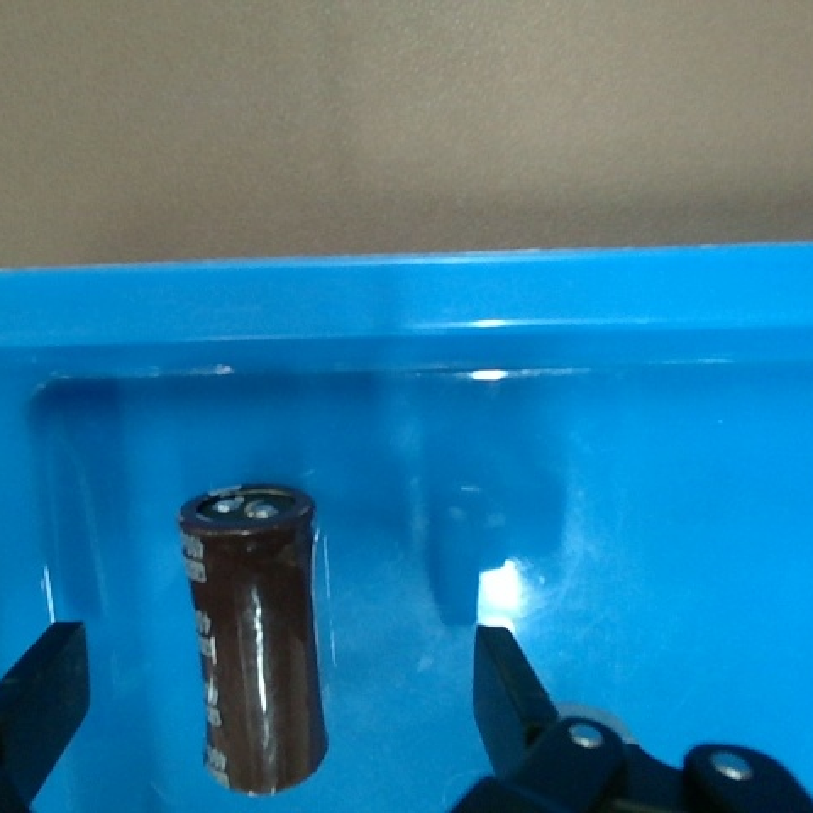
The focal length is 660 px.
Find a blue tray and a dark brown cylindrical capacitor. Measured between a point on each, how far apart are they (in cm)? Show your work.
Blue tray: at (608, 439), depth ≈ 14.9 cm
Dark brown cylindrical capacitor: at (246, 534), depth ≈ 13.1 cm
Gap across the image ≈ 8.3 cm
Depth gap = 14.9 - 13.1 = 1.8 cm
Straight-line distance = sqrt(gap across the image^2 + depth gap^2) = sqrt(8.3^2 + 1.8^2) = 8.5 cm
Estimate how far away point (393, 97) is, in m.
0.140
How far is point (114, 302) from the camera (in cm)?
12.1
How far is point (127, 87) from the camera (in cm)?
14.3
